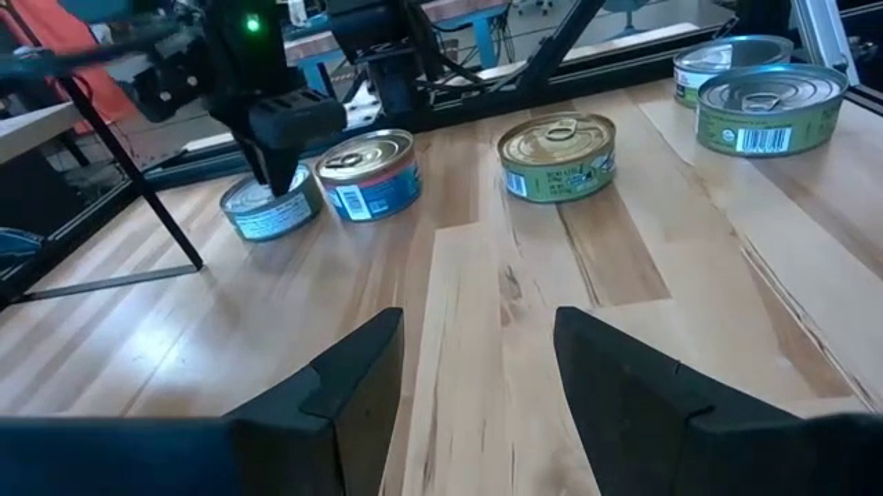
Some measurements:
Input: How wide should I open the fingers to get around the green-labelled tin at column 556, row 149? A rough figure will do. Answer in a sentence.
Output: For the green-labelled tin at column 556, row 149, the width is 8cm.
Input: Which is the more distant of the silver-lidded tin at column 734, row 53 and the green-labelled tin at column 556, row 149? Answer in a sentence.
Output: Comparing the silver-lidded tin at column 734, row 53 with the green-labelled tin at column 556, row 149, the object at greater depth is the silver-lidded tin.
